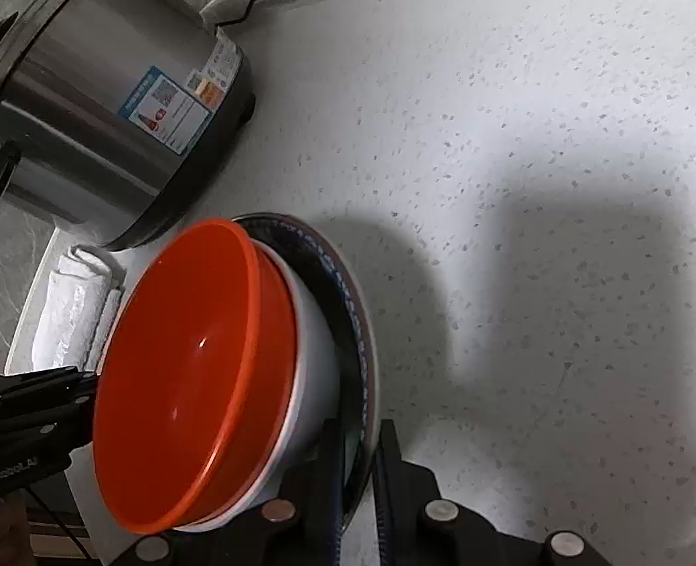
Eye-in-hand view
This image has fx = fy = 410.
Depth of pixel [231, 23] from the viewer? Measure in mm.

I'd estimate 467 millimeters.

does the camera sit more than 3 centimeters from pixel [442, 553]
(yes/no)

yes

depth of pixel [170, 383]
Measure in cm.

16.6 centimeters.

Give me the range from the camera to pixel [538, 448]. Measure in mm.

Close to 126 millimeters.

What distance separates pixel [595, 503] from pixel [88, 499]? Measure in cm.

approx 38.5 centimeters

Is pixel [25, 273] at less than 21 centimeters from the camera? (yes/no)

no

